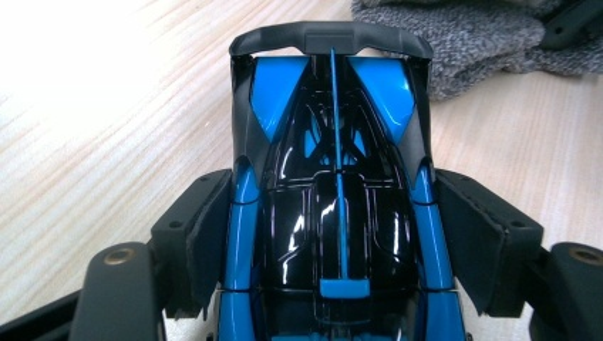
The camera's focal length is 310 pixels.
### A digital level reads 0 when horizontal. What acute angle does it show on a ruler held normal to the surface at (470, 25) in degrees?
81

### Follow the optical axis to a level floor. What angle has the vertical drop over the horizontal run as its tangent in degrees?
61

